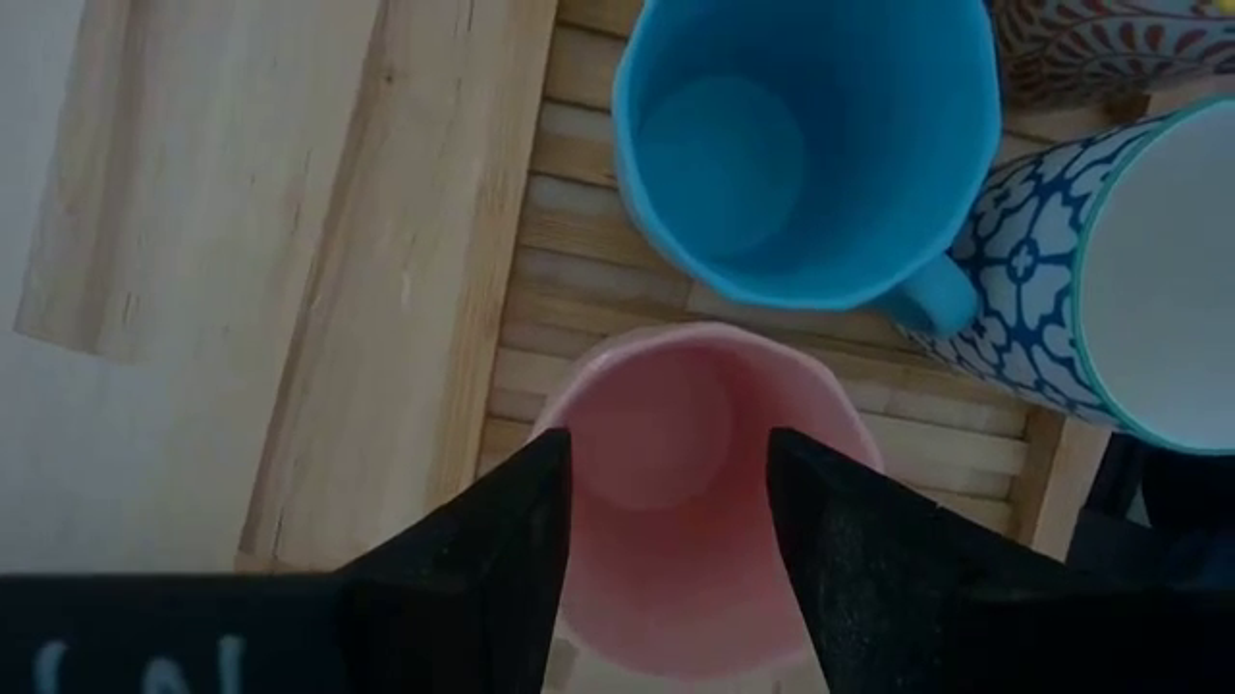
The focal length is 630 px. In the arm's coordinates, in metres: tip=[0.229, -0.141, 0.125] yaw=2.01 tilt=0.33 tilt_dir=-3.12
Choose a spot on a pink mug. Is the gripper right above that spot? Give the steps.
Pink mug: pixel (686, 482)
Going straight down, the gripper lands at: (609, 395)
Gap right in the image ~ 0.027 m
Gap up in the image ~ -0.032 m
Image right, in the arm's axes = (cos(yaw), sin(yaw)) = (cos(2.01), sin(2.01)) = (-0.425, 0.905)
Image up, in the arm's axes = (-sin(yaw), cos(yaw)) = (-0.905, -0.425)
Move = gap right * image right + gap up * image up = 0.027 * (-0.425, 0.905) + (-0.032) * (-0.905, -0.425) = (0.017, 0.038) m
Target = tip + move = (0.229, -0.141) + (0.017, 0.038) = (0.246, -0.103) m
Length of the move = sqrt(0.017**2 + 0.038**2) = 0.042 m
Lined up (within 0.02 m)? 0.042 >= 0.02, so no
